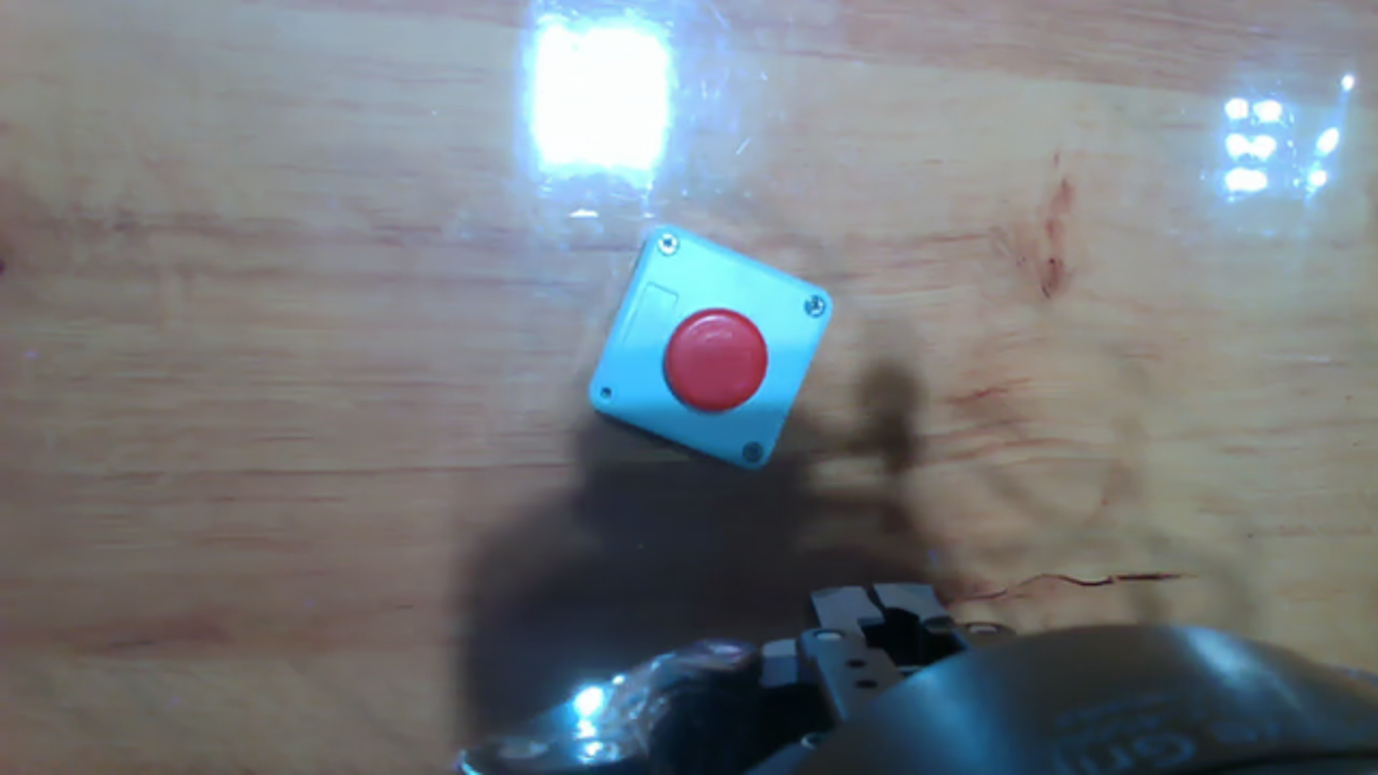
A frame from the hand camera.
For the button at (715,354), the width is 3.5 cm.
